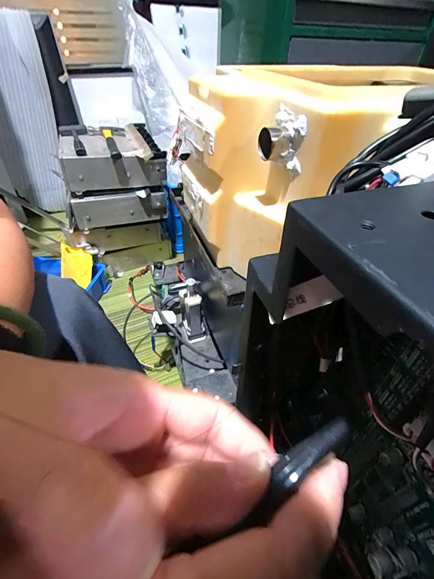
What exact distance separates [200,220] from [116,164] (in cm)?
48.2

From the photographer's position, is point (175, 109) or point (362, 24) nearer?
point (362, 24)

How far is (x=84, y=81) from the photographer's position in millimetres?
1395

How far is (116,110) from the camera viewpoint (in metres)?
1.410

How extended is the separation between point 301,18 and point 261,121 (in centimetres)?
89.1

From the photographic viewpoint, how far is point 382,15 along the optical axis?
3.011ft

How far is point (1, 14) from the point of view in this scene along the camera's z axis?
1055mm

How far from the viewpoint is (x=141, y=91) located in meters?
1.356

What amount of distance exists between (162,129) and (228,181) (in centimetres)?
125.6

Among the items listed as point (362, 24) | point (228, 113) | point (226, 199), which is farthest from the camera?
point (362, 24)

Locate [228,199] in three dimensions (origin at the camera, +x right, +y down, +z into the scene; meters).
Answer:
(0.014, -0.110, 0.356)

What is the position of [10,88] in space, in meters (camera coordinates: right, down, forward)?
(-0.795, -0.775, 1.118)

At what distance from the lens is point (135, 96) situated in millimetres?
1396

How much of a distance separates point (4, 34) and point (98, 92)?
39.6 centimetres

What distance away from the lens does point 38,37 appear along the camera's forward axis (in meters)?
1.130

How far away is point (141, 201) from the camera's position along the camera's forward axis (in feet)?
2.739

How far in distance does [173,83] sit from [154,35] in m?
0.237

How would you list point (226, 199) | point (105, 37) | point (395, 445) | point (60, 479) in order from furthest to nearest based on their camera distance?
point (105, 37) > point (226, 199) > point (395, 445) > point (60, 479)

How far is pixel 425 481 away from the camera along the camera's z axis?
0.110m

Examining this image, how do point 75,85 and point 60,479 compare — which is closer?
point 60,479

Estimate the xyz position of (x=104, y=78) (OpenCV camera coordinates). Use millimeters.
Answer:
(-541, -1011, 1395)

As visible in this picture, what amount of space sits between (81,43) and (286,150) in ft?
6.898

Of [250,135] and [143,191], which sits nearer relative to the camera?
[250,135]
